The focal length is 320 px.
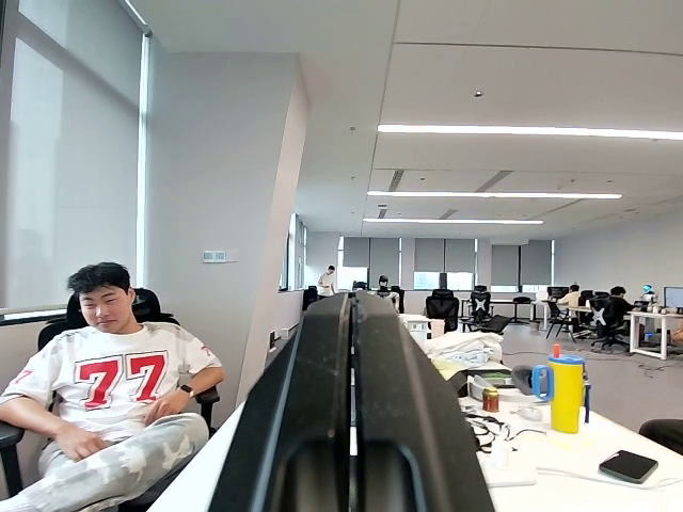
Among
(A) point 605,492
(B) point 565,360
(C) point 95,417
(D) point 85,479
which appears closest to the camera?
(A) point 605,492

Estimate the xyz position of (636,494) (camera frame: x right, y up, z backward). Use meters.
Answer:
(0.570, -0.425, -0.625)

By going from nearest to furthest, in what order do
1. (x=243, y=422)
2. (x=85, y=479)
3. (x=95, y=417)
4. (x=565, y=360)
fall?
1. (x=243, y=422)
2. (x=85, y=479)
3. (x=565, y=360)
4. (x=95, y=417)

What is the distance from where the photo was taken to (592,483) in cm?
67.1

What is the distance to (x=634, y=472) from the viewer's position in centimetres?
68.9

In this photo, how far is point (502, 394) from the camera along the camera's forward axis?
118.4cm

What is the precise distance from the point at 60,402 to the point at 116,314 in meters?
0.34

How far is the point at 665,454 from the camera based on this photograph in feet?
2.49

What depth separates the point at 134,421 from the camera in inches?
44.22

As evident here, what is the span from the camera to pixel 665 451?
0.78m

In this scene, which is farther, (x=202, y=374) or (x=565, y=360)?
(x=202, y=374)

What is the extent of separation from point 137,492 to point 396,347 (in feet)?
3.44

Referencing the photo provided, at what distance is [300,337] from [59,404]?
4.956ft

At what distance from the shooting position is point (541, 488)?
0.66 m

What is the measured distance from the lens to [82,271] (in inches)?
46.68

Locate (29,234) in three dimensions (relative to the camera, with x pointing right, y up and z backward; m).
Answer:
(-1.611, 0.232, -1.619)

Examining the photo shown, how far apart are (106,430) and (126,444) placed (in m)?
0.33

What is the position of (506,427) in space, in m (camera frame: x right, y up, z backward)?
(0.453, -0.423, -0.930)

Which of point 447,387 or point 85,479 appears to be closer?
point 447,387

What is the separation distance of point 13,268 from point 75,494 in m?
1.38

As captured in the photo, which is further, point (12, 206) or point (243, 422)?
point (12, 206)

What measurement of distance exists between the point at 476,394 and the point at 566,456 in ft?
1.25

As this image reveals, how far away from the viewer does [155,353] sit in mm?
1308
